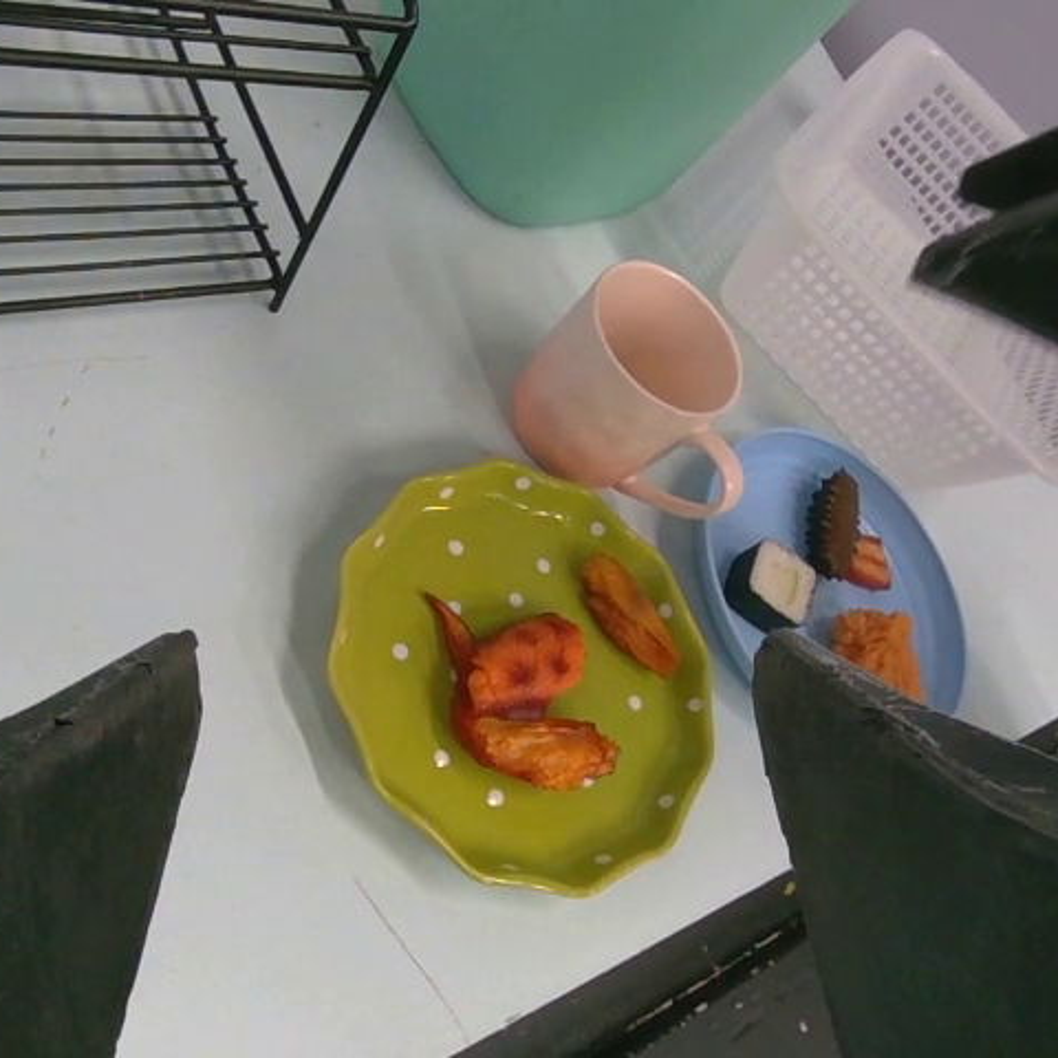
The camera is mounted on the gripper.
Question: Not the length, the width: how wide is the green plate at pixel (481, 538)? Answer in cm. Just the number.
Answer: 19.1

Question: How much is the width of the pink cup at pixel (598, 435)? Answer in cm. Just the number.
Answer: 9.6

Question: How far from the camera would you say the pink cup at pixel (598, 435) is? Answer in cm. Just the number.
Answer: 45.8

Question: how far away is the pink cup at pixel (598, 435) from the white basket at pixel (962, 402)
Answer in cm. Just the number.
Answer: 24.5

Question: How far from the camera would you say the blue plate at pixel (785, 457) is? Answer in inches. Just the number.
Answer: 22.6

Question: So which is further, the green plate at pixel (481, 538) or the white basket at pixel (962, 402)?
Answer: white basket

